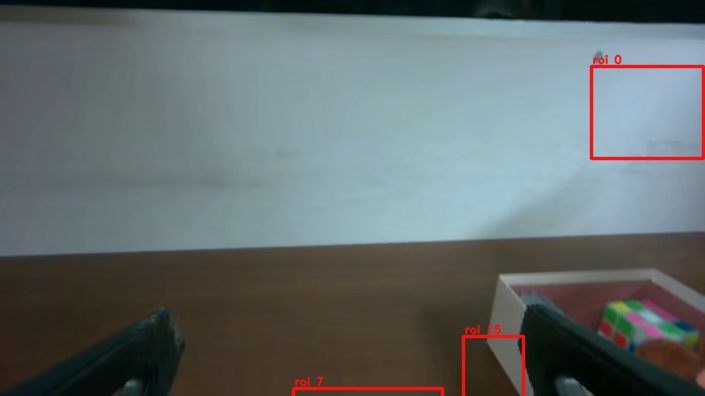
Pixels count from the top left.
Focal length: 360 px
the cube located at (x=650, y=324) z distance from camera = 37 cm
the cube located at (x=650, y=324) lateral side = Right
